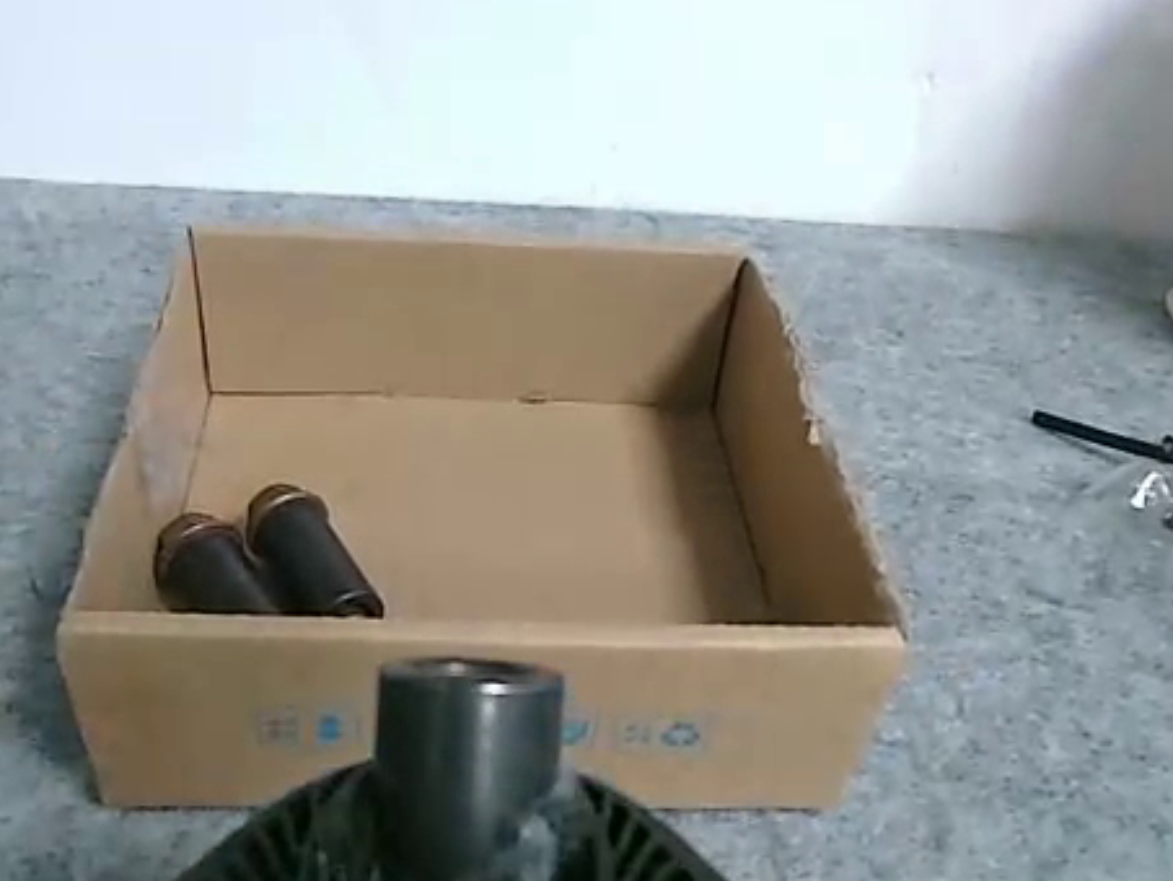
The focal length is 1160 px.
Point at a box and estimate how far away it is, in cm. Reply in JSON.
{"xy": [563, 449], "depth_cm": 32.8}
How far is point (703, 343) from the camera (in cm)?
33.3
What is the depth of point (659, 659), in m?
0.208
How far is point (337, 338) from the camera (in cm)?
32.4
